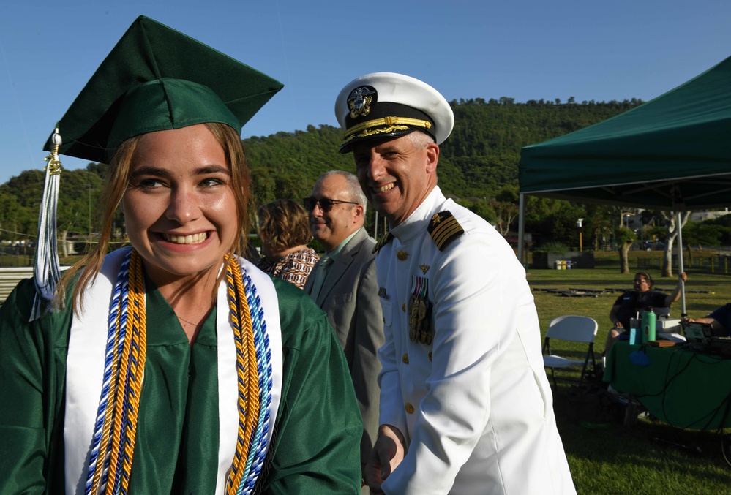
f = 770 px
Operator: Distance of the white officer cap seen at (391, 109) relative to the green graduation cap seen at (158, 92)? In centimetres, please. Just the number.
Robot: 53.7
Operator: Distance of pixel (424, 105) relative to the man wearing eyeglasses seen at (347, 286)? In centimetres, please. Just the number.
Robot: 69.2
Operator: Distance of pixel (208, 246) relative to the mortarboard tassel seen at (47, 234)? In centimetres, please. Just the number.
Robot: 23.7
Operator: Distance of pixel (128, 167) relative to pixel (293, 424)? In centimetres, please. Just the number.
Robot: 40.2
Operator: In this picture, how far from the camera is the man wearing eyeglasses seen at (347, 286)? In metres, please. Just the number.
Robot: 2.033
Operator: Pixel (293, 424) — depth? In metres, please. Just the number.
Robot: 1.030
